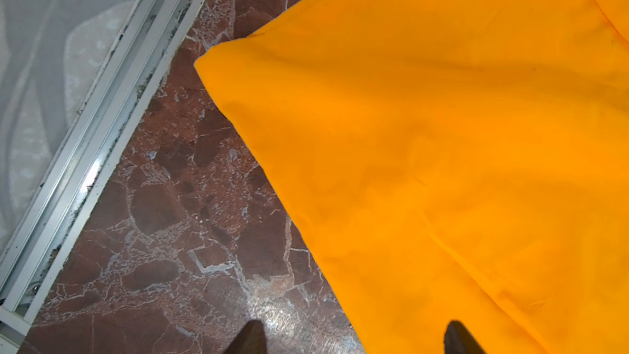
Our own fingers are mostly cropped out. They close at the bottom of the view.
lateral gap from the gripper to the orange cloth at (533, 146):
11 centimeters right
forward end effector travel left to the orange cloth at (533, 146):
12 centimeters
